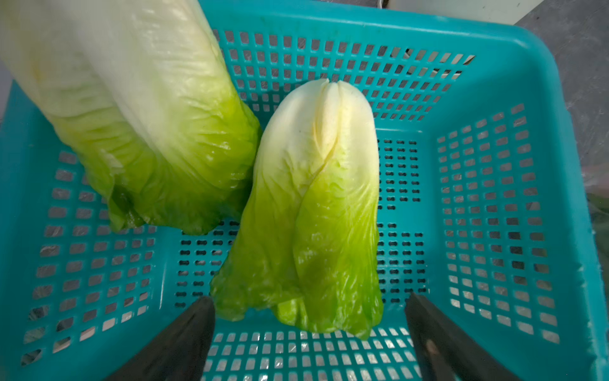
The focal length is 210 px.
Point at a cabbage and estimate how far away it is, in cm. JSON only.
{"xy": [119, 68], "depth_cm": 9.2}
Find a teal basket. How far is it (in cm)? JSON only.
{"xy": [487, 243], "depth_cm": 18.9}
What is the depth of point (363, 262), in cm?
12.5
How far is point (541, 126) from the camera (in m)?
0.157
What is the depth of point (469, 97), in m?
0.200
